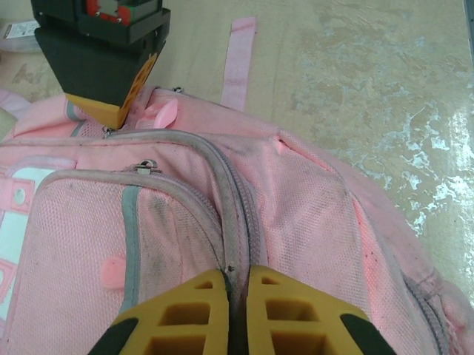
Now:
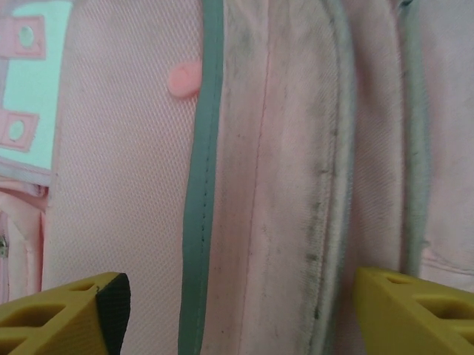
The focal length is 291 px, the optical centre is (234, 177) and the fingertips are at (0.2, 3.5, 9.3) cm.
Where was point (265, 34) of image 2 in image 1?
[178, 255]
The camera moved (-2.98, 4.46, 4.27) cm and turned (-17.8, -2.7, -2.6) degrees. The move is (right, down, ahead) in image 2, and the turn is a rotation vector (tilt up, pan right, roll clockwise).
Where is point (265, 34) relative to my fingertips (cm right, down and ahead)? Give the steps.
In image 1: (178, 255)
Lens distortion: small
Corrected for the turn = (178, 255) rotated by (17.8, 2.7, 2.6) degrees = (192, 160)
Disparity in y = 160 - 34 = 126 px
Pixels from centre = 160 - 177 = -17 px
Depth = (focal length × move down - pixels from centre × move ahead) / disparity = (291 × 4.46 - (-17) × 4.27) / 126 = (1297.86 - (-72.59)) / 126 = 1370.45 / 126 = 10.9 cm
Right of the camera = (x - centre x) × depth / focal length = (265 - 234) × 10.9 / 291 = 1.2 cm
Down from the camera = (y - centre y) × depth / focal length = (34 - 177) × 10.9 / 291 = -5.4 cm
From the fingertips = (right, down, depth) - fingertips = (1.2, -5.4, 10.9) - (0.2, 3.5, 9.3) = (1.0, -8.9, 1.6) cm
Between the fingers? no
